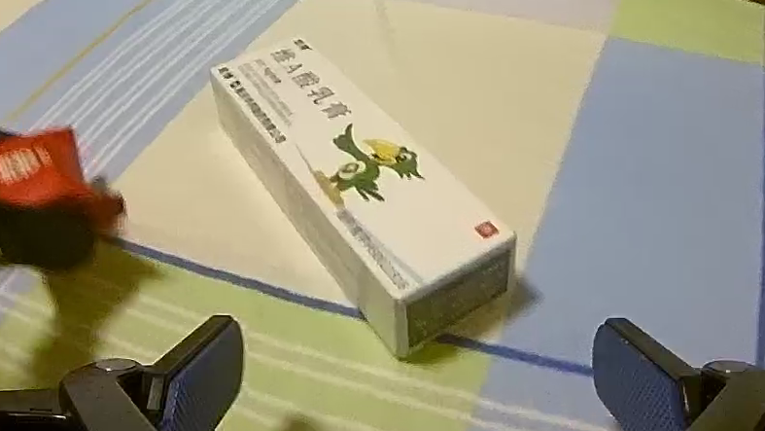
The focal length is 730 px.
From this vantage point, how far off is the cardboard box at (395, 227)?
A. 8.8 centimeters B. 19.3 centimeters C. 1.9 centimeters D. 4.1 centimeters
B

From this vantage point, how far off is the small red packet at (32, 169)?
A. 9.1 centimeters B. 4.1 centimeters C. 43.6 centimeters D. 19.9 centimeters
D

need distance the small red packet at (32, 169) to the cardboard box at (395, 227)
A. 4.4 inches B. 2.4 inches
A

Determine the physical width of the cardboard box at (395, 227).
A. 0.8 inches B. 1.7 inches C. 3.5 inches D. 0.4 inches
B

